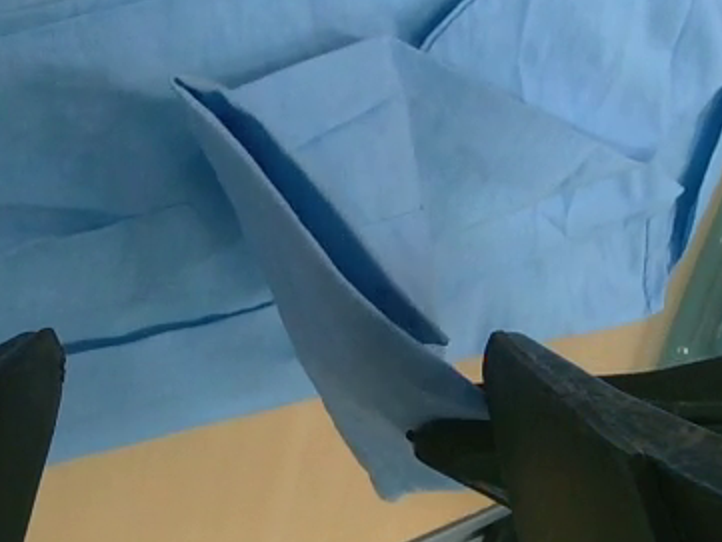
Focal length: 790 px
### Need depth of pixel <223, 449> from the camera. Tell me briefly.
The distance between the lens and pixel <223, 449> is 0.299 m.

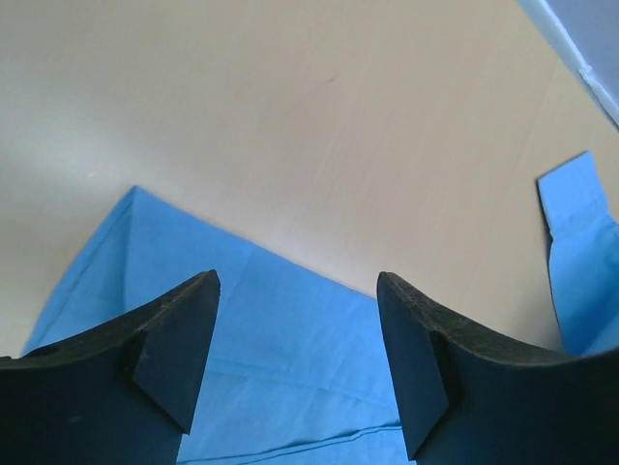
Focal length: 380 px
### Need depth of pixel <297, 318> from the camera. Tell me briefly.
The distance between the lens and pixel <297, 318> is 0.275 m.

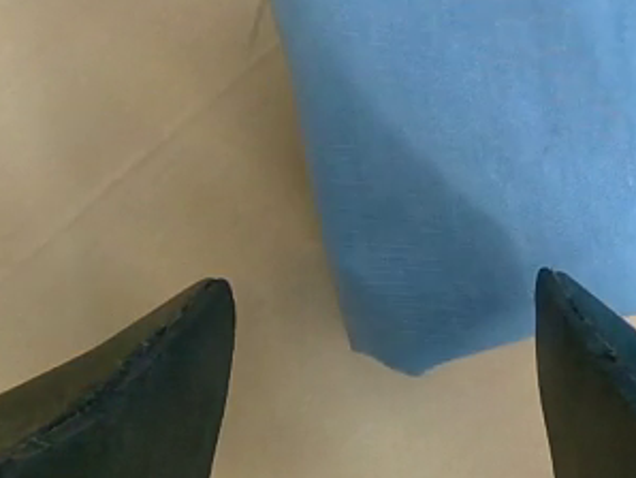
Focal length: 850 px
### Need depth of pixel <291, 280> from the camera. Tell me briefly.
The distance between the lens and pixel <291, 280> is 0.178 m.

